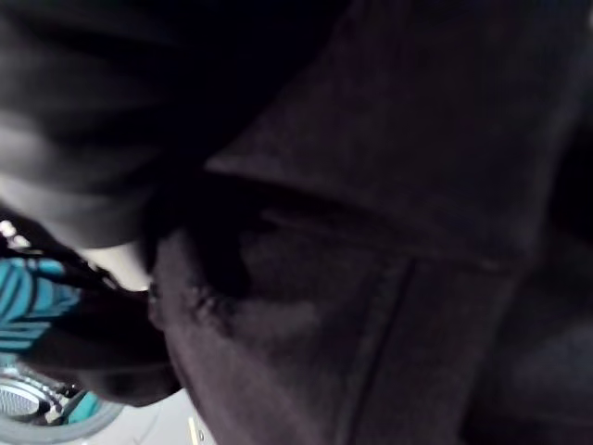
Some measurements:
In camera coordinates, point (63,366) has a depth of 4.0 inches.
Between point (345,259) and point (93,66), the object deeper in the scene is point (345,259).
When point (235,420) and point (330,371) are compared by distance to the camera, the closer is point (330,371).
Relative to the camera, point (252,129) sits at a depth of 2.4 inches.
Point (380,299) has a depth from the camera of 2.5 inches.
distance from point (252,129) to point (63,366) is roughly 4.2 inches
